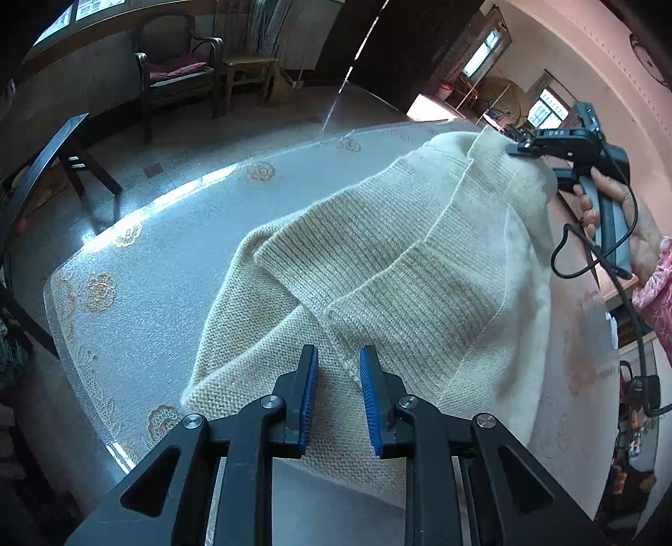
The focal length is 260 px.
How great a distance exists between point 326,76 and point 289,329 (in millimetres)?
3044

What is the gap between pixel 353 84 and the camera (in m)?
2.494

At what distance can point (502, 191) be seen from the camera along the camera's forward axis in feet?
0.738

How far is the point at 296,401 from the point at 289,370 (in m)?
0.038

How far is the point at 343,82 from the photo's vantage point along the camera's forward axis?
2381 mm

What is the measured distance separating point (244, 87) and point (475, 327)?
2.228m

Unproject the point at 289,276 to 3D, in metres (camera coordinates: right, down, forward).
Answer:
(-0.025, -0.005, 0.135)

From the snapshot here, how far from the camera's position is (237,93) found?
4.899ft

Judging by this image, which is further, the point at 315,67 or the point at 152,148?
the point at 315,67

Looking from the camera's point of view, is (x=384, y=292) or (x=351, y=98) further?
(x=351, y=98)

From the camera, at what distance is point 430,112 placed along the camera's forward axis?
119.35 inches

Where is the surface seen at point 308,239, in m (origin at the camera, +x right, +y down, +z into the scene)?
(-0.015, -0.025, 0.143)

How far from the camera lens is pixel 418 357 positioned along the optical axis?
0.121m

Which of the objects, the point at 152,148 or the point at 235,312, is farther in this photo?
the point at 152,148

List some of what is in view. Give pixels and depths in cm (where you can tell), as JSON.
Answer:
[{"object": "black cable", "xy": [588, 252]}, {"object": "red cushion", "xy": [176, 72]}, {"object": "wooden stool", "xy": [248, 72], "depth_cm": 128.5}, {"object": "dark chair", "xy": [63, 156]}, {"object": "floral cloth", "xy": [168, 252]}, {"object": "cream knit sweater", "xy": [399, 261], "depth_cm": 14.3}]

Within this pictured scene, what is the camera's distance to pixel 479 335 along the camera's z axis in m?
0.131

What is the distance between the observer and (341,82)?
93.45 inches

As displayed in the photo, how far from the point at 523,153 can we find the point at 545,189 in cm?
5.1
